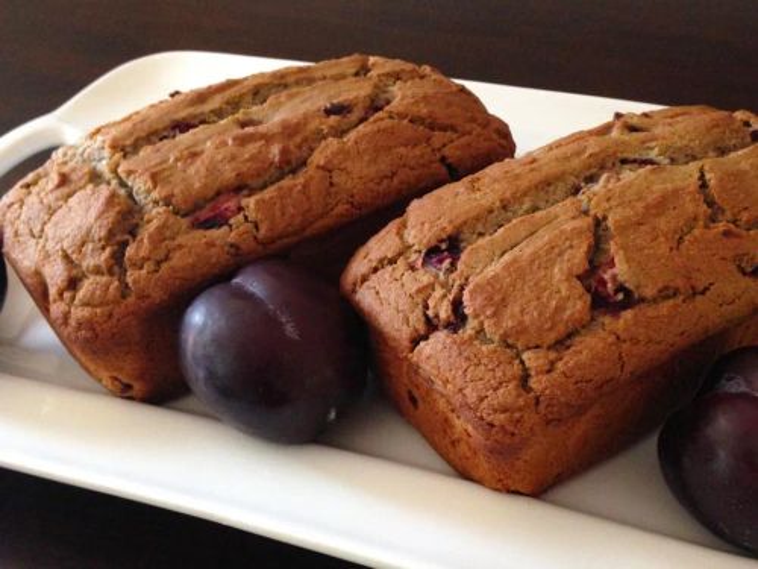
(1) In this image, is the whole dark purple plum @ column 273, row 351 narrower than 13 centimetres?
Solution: Yes.
